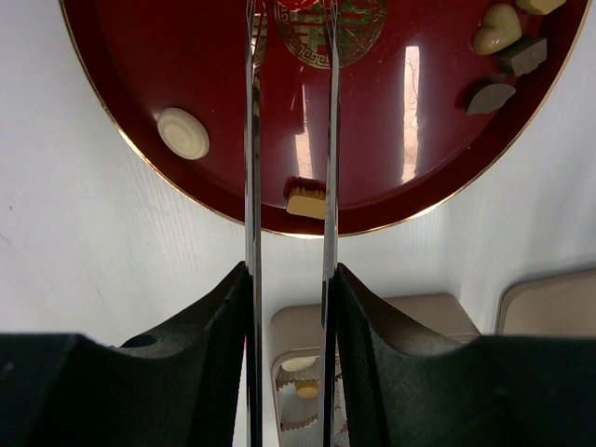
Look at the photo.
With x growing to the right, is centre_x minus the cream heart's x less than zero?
Yes
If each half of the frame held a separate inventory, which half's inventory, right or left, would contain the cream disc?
Left
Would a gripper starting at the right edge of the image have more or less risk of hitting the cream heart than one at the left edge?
More
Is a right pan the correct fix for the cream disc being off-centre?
No
